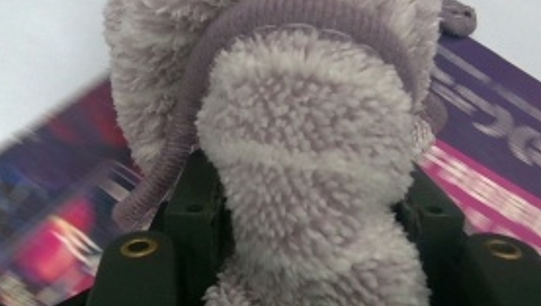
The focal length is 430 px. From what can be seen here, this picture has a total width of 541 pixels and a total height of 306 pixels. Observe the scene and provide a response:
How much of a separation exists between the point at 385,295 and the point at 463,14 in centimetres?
13.4

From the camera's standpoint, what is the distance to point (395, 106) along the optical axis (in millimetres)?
73

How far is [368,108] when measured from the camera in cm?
7.0

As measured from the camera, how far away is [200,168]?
3.32 inches

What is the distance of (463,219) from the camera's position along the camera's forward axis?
0.07 m

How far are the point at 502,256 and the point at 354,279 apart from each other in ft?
0.08

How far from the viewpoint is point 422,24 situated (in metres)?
0.09

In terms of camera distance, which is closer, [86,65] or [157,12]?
[157,12]

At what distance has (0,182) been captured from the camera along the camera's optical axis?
0.384 feet

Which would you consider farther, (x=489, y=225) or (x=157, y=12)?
(x=489, y=225)

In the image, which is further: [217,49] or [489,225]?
[489,225]

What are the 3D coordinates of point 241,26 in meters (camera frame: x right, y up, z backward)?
(-0.005, 0.023, -0.076)

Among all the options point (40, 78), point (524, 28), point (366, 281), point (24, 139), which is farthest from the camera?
point (524, 28)

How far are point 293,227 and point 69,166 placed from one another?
8.3cm

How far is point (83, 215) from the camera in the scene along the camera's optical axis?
4.55 inches

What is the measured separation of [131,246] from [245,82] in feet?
0.11

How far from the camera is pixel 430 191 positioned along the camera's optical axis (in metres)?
0.08

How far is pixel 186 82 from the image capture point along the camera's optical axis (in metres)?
0.09

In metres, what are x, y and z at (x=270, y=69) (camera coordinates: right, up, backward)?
(0.000, 0.014, -0.072)

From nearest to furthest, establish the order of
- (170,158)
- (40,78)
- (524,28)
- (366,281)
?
1. (366,281)
2. (170,158)
3. (40,78)
4. (524,28)

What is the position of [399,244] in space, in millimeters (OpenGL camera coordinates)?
(21, -15, -70)

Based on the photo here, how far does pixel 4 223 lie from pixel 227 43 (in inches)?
3.25
